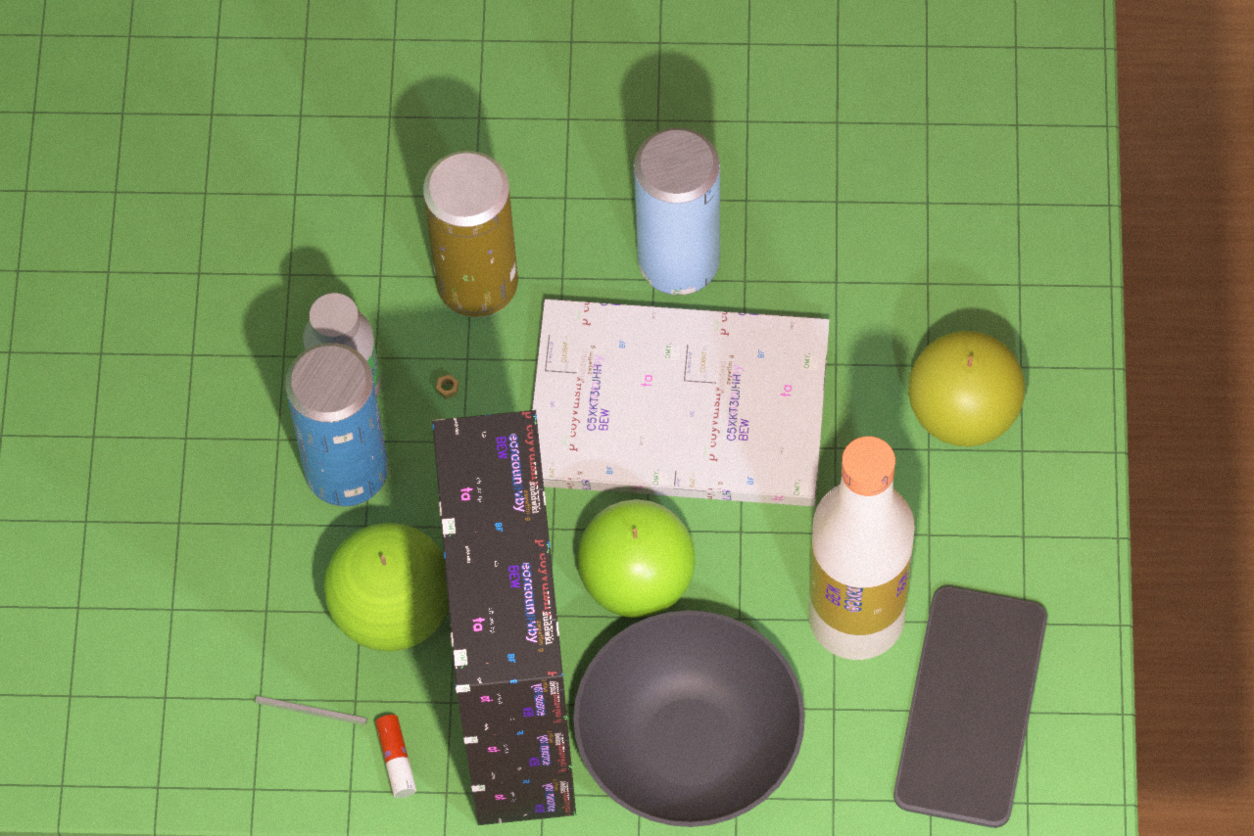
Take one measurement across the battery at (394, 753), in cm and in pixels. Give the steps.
True span ≈ 5.2 cm
Opposite edges: (385, 716), (405, 796)
Span in the image = sqrt((405 - 385)^2 + (796 - 716)^2) = 82 px
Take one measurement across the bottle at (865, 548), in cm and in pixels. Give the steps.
True span ≈ 5.8 cm
Opposite edges: (812, 545), (911, 551)
Span in the image = sqrt((911 - 812)^2 + (551 - 545)^2) = 99 px
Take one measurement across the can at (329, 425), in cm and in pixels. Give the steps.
True span ≈ 5.2 cm
Opposite edges: (295, 432), (379, 417)
Span in the image = sqrt((379 - 295)^2 + (432 - 417)^2) = 85 px
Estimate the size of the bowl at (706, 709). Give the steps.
True span ≈ 13.8 cm
Opposite edges: (588, 769), (790, 667)
Span in the image = sqrt((790 - 588)^2 + (769 - 667)^2) = 226 px
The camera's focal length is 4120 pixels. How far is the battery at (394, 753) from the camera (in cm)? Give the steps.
Depth = focal length * true span / span in the image = 4120 * 5.2 / 82 = 261.3 cm
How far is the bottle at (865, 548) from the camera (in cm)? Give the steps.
Depth = focal length * true span / span in the image = 4120 * 5.8 / 99 = 241.4 cm
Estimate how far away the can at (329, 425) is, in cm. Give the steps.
Depth = focal length * true span / span in the image = 4120 * 5.2 / 85 = 252.0 cm
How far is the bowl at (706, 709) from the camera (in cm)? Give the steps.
Depth = focal length * true span / span in the image = 4120 * 13.8 / 226 = 251.6 cm
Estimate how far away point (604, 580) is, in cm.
251.3
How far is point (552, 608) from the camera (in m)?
2.315
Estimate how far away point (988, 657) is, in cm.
253.5
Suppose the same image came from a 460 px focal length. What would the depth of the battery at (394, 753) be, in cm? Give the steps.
Depth = focal length * true span / span in the image = 460 * 5.2 / 82 = 29.2 cm
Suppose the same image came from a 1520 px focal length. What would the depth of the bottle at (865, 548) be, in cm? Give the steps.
Depth = focal length * true span / span in the image = 1520 * 5.8 / 99 = 89.1 cm
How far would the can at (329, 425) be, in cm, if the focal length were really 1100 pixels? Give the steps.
Depth = focal length * true span / span in the image = 1100 * 5.2 / 85 = 67.3 cm
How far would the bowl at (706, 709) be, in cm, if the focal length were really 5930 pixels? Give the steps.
Depth = focal length * true span / span in the image = 5930 * 13.8 / 226 = 362.1 cm
